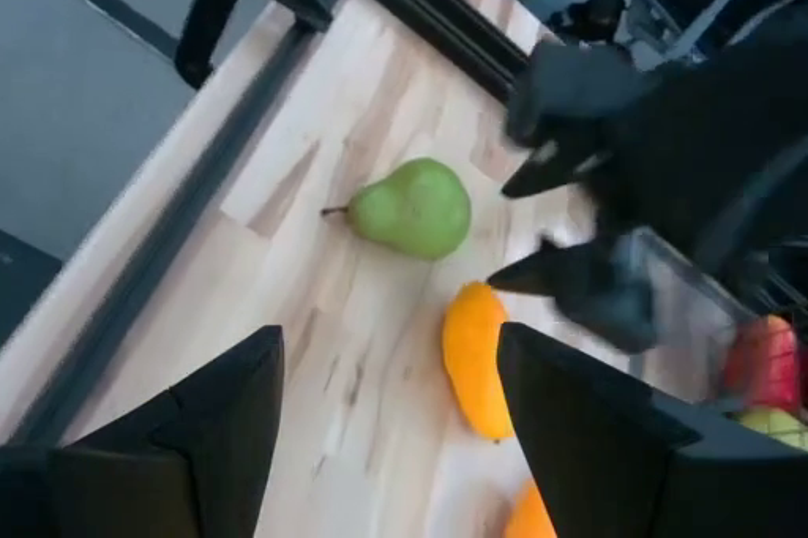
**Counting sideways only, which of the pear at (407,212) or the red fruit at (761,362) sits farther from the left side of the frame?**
the red fruit

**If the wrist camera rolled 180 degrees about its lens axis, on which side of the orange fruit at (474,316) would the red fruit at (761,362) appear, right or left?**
left

